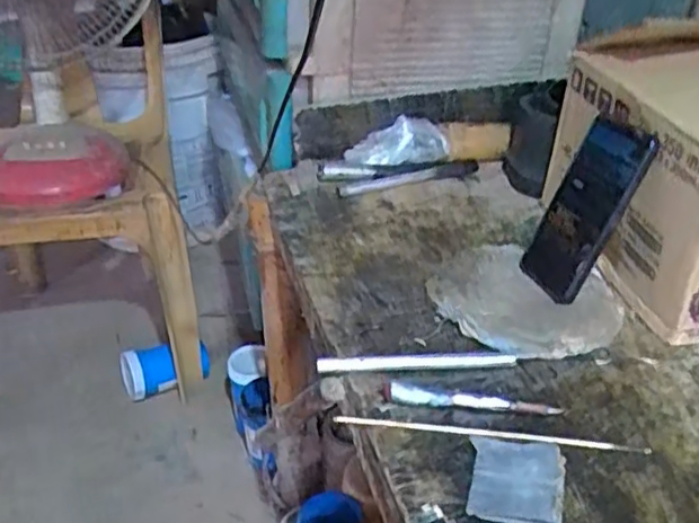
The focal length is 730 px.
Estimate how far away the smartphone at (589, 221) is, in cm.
67.1
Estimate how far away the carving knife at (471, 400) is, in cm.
56.5
